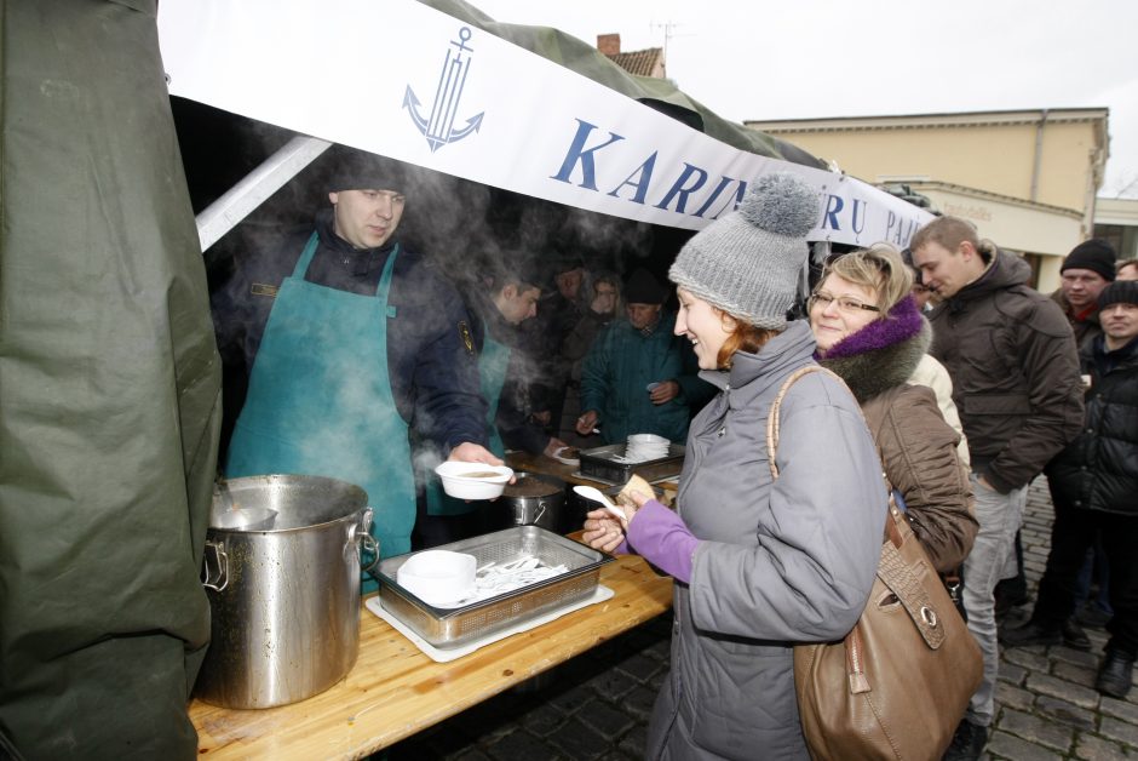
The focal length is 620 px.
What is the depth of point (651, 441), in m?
4.219
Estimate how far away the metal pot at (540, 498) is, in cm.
279.7
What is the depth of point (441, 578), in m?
2.023
